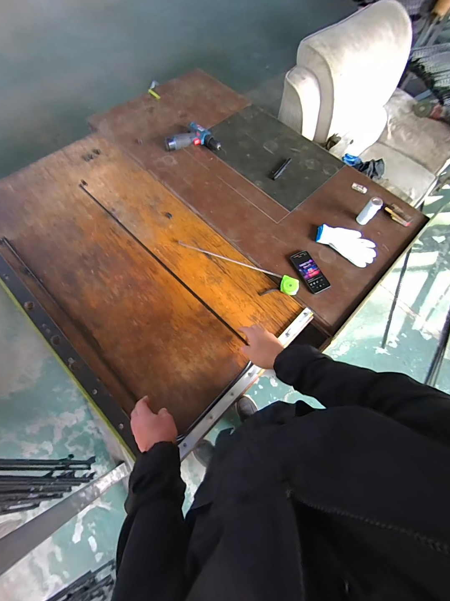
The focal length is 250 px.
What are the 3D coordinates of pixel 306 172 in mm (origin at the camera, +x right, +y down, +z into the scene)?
(356, -556, 1065)

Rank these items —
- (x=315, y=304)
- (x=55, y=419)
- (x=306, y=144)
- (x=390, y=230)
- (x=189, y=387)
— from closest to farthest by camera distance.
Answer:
1. (x=189, y=387)
2. (x=315, y=304)
3. (x=390, y=230)
4. (x=306, y=144)
5. (x=55, y=419)

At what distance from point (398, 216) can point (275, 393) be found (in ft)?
3.432

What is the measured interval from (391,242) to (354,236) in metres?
0.157

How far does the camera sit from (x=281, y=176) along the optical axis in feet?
3.433

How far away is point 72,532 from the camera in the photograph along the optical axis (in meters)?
1.148

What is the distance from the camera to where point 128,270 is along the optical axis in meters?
0.846

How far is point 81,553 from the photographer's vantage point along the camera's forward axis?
3.727 ft

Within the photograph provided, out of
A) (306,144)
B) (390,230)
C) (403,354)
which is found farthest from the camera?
(403,354)

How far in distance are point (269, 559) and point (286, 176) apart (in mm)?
1145

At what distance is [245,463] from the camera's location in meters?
0.326

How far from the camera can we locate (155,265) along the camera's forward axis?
0.850 meters

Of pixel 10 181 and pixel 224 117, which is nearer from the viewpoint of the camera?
pixel 10 181

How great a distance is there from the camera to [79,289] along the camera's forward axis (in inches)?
31.63

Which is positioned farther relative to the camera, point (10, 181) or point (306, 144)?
point (306, 144)

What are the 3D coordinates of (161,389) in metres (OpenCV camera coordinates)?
(-0.179, 0.252, 0.705)

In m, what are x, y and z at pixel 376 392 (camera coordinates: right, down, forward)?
(0.247, 0.150, 0.403)

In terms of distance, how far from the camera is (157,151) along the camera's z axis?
40.62 inches

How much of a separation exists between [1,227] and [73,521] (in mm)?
1305

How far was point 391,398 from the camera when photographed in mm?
380

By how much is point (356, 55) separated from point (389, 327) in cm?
153.1

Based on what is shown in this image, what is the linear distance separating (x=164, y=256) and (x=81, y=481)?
0.985 metres
